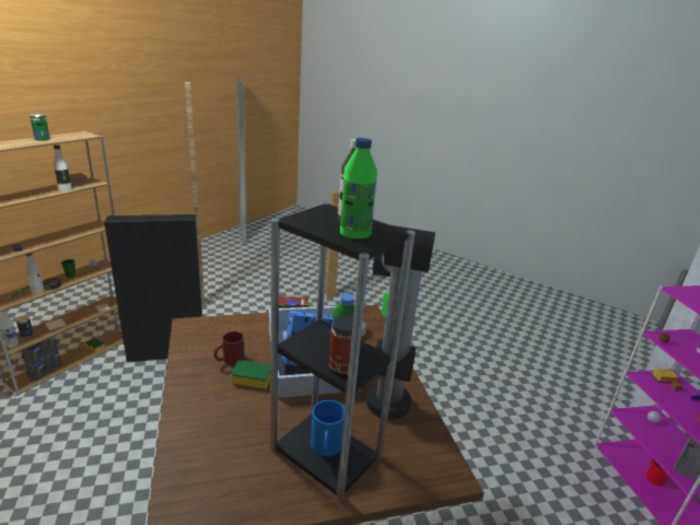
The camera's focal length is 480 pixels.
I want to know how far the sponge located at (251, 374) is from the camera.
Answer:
~1.47 m
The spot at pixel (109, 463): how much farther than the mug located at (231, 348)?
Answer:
~0.71 m
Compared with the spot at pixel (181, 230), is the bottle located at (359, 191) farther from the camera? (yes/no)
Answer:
no
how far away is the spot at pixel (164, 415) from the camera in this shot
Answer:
~1.35 m
